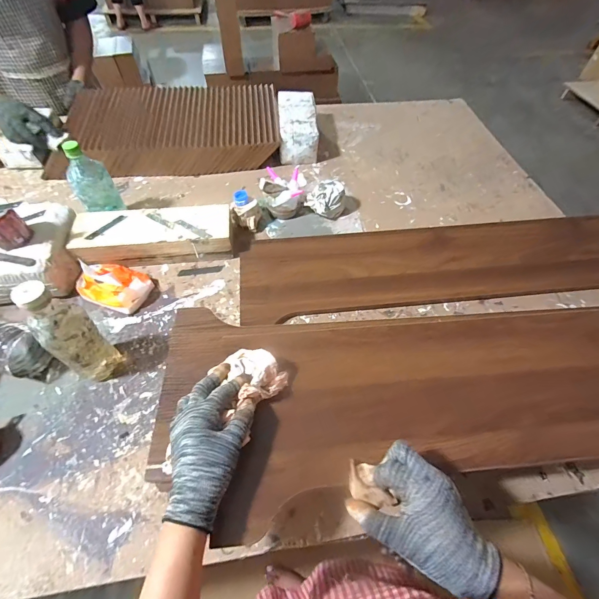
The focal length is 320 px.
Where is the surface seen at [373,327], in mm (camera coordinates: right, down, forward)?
(118, 45, 509)

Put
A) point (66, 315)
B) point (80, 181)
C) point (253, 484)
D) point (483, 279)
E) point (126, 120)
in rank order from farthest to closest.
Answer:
point (126, 120), point (483, 279), point (80, 181), point (66, 315), point (253, 484)

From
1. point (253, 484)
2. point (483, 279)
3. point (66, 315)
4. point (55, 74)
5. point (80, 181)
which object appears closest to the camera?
point (253, 484)

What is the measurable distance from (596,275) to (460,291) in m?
0.305

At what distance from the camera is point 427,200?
892mm

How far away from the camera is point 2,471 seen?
0.486 metres

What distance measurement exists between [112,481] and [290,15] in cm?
262.7

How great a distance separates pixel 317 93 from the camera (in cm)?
230.1

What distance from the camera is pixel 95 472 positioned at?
486 millimetres

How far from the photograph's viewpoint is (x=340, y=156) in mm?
1012

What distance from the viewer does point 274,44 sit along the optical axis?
2237mm

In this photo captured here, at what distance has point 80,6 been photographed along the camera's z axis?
3.391 ft

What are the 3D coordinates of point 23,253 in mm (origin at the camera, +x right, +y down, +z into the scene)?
(-537, -90, 625)

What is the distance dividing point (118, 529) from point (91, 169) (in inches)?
26.49

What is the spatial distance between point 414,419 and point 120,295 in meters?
0.578

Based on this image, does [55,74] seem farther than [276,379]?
Yes

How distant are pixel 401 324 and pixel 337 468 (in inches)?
9.40

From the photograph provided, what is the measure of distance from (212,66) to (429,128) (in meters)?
1.956

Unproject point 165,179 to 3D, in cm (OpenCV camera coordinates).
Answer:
(-37.6, -33.8, 90.6)

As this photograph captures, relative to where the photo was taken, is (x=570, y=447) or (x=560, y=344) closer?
(x=570, y=447)

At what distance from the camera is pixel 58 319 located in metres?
0.467

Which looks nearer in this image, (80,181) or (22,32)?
(80,181)

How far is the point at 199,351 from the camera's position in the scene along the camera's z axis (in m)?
0.505
